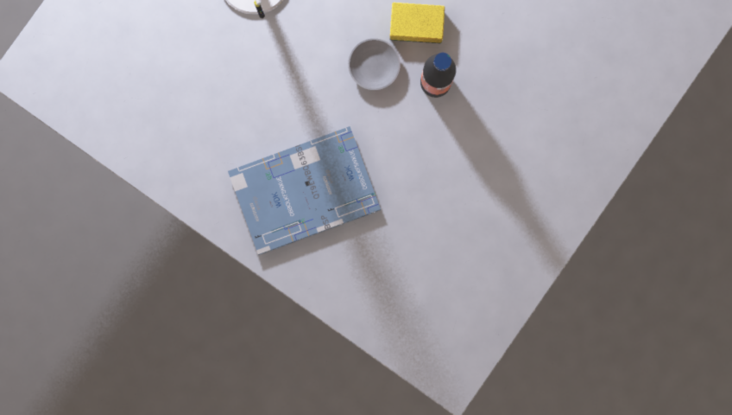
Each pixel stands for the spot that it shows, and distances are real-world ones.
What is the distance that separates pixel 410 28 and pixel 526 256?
1.599ft

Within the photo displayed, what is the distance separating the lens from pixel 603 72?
2.383 m

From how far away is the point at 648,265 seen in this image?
308.1cm

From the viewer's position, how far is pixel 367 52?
2381mm

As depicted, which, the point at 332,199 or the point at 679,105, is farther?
the point at 679,105

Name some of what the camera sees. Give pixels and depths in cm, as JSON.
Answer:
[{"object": "bowl", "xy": [374, 64], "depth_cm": 238.1}, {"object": "bottle", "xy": [438, 75], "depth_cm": 220.8}]

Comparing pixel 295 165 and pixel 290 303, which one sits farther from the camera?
pixel 290 303

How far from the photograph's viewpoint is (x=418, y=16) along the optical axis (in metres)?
2.349

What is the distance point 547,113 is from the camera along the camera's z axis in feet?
7.803

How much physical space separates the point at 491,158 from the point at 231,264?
946 millimetres

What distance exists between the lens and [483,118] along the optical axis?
237.8 centimetres

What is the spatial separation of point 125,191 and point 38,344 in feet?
1.437

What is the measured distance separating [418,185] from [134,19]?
63.9 cm

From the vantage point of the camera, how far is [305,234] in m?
2.345

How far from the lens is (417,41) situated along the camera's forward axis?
2377 millimetres

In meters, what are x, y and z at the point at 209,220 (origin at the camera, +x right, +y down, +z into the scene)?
(-0.301, 0.026, 2.368)

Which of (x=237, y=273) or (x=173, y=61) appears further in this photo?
(x=237, y=273)

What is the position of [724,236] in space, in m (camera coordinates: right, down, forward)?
(0.899, 0.072, 3.085)
